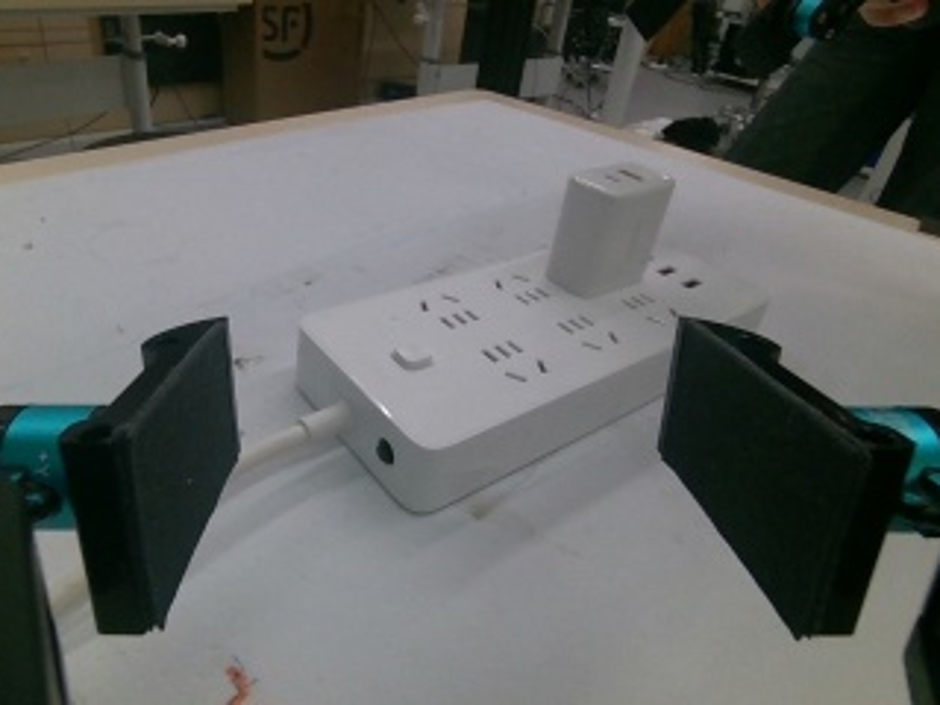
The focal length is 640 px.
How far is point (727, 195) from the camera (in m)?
0.52
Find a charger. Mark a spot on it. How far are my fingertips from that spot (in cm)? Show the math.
Where the fingertips would meet: at (448, 394), depth ≈ 11.4 cm
Charger: at (609, 227), depth ≈ 26.6 cm
Ahead = object depth - fingertip depth = 26.6 - 11.4 = 15.2 cm
Right of the fingertips ≈ 8.0 cm
Down from the fingertips ≈ -5.9 cm
Straight-line distance = √(ahead² + right² + down²) = √(15.2² + 8.0² + (-5.9)²) = 18.2 cm
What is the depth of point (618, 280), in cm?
28.9
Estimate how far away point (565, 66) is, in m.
3.05
